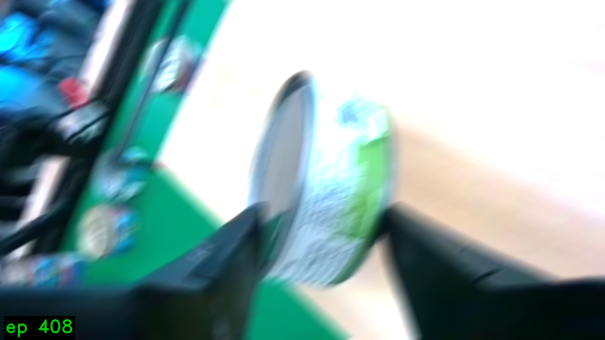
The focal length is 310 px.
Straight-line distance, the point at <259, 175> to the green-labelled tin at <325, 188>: 0.059 meters.
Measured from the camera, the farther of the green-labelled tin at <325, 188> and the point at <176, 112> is the point at <176, 112>.
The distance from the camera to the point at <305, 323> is 0.323 meters.
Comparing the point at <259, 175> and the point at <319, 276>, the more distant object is the point at <259, 175>.
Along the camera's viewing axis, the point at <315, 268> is 0.105 meters out.
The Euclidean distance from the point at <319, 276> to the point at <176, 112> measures 0.434 meters.
